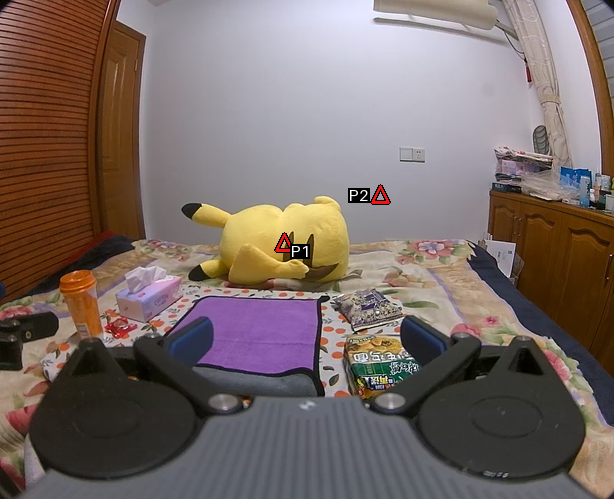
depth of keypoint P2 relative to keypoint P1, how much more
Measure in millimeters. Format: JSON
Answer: {"estimate_mm": 984}
